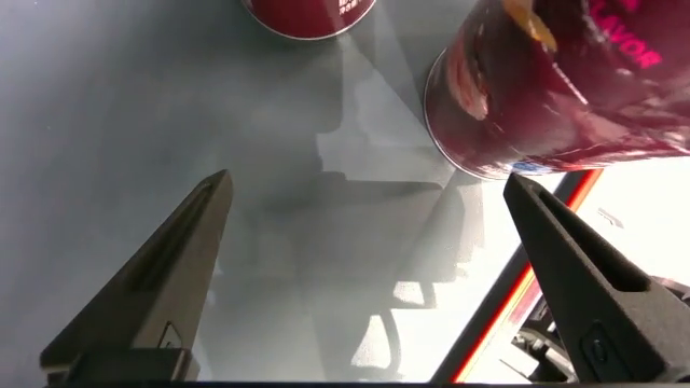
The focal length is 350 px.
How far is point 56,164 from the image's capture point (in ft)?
0.563

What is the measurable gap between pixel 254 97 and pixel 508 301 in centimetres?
14.6

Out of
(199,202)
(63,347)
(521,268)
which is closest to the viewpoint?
(63,347)

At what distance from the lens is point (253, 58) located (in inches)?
6.48

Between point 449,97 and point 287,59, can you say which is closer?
point 449,97

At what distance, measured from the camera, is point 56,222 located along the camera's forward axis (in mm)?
172

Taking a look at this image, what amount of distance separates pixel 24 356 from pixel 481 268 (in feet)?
0.730

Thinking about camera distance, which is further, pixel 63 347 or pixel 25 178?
pixel 25 178

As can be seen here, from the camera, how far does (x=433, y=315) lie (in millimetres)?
156

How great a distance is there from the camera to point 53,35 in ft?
0.564

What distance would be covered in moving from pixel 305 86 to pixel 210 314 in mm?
115

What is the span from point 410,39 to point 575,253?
0.375 feet

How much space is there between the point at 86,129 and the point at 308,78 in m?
0.112

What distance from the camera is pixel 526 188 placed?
4.37 inches

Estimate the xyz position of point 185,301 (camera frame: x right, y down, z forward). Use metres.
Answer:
(-0.040, 0.026, 0.089)

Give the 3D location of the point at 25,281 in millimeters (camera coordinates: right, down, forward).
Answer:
(-156, 40, 173)

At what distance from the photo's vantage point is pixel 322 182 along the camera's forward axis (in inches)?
6.35

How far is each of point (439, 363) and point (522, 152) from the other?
0.330 ft

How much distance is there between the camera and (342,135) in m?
0.160

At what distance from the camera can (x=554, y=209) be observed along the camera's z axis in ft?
0.338

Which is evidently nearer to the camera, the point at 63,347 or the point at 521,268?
the point at 63,347

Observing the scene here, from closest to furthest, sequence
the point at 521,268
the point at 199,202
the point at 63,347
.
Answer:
1. the point at 63,347
2. the point at 199,202
3. the point at 521,268

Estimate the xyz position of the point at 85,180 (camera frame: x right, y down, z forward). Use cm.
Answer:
(-12.5, -1.0, 17.1)
